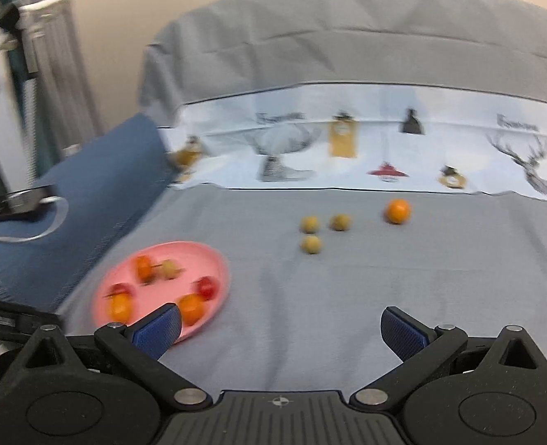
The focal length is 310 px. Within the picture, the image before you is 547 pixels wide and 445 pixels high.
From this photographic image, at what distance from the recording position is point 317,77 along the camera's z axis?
2.087 ft

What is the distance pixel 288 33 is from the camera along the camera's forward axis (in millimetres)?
613

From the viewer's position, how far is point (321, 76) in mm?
633

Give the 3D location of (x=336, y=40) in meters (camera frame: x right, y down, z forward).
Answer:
(0.137, -0.410, 0.595)

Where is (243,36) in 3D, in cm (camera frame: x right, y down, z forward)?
(-7.5, -44.4, 64.0)

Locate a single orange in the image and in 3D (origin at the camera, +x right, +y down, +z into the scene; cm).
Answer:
(397,211), at (19.5, -1.8, 45.9)

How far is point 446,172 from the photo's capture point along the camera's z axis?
0.566 m

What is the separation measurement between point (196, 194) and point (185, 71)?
0.329m

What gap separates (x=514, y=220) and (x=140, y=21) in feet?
3.777

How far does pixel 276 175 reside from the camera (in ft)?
2.142

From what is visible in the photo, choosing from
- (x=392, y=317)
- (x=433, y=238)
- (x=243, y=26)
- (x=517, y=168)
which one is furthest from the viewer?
(x=243, y=26)

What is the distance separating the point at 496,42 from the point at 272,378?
0.837m

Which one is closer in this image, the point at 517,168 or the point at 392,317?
the point at 392,317

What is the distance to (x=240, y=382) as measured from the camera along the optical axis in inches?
11.35

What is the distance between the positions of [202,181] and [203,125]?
0.159 m

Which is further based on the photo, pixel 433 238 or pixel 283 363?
pixel 433 238

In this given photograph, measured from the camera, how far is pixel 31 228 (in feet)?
1.127

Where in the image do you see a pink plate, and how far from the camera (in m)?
(219, 264), 0.417 m

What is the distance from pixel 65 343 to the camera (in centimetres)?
7.0
